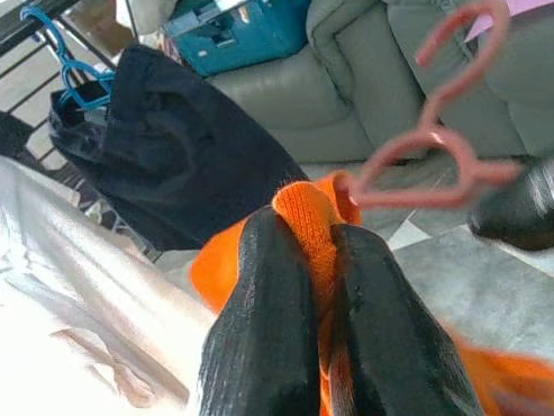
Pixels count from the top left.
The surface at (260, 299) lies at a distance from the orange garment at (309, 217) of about 22 mm.
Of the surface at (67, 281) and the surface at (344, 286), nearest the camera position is the surface at (344, 286).
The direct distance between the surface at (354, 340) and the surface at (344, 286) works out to 10 mm.
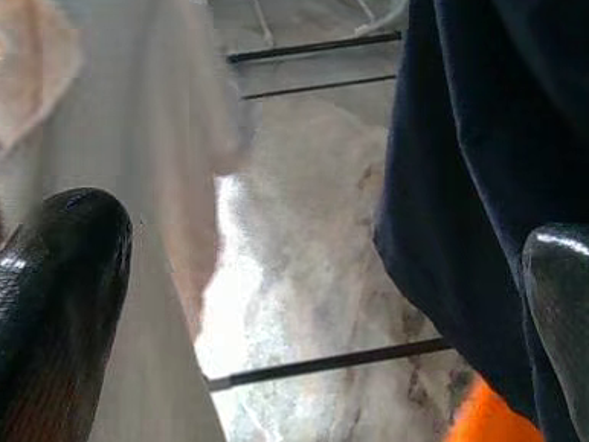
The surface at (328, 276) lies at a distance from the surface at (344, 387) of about 178 mm.
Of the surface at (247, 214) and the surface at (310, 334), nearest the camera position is the surface at (310, 334).
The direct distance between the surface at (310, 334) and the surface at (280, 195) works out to 272 mm.
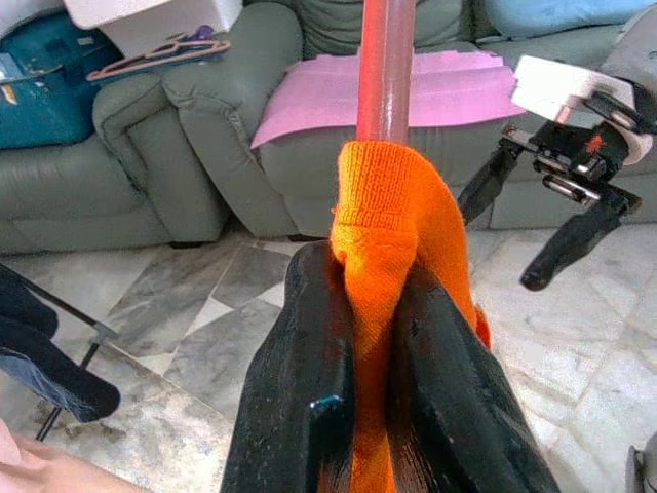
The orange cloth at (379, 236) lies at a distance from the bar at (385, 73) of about 31 mm.
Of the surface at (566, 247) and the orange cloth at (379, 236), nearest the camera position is the orange cloth at (379, 236).
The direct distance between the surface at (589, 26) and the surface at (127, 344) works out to 1461 mm.
